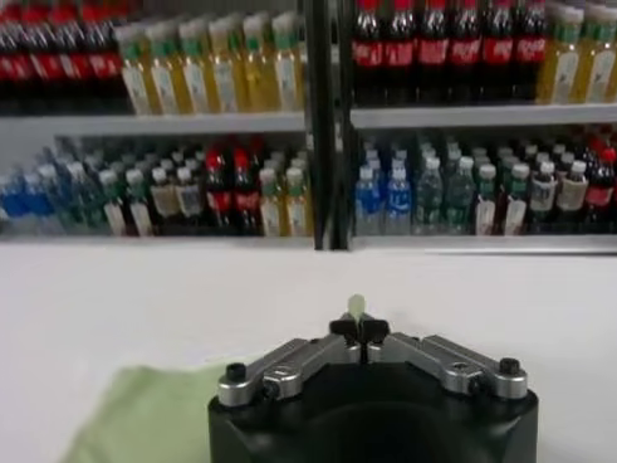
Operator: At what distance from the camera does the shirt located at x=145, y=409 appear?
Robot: 20.7 cm
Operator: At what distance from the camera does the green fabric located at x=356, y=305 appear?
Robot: 25.8 cm
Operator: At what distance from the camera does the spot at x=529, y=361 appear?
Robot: 20.7 cm
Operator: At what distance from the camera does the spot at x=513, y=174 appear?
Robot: 98.2 cm
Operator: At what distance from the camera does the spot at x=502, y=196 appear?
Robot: 101.4 cm
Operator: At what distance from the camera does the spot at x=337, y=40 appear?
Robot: 85.1 cm
